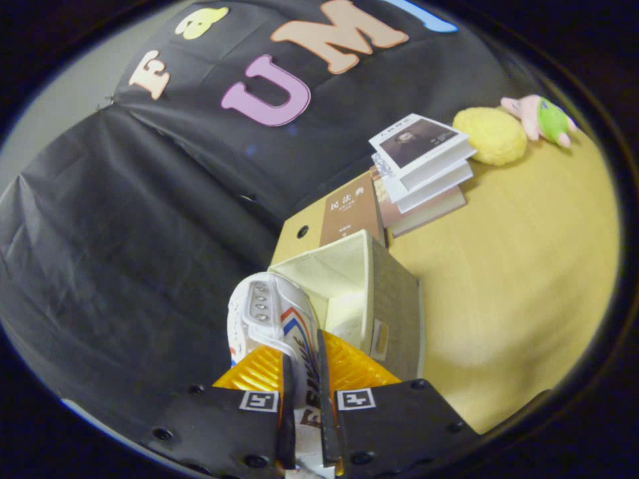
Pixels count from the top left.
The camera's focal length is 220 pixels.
estimated depth of the point at [373, 92] (millimetres) = 595
greater camera distance (the point at [434, 149], the point at [323, 125]) = point at [323, 125]
the point at [158, 369] camera distance (millimetres) = 459
which farther the point at [198, 255] or the point at [352, 352] = point at [198, 255]
the point at [465, 220] observed depth (millimetres) = 337
3D dist the point at [434, 149] to the point at [323, 125] (millimetres) = 564
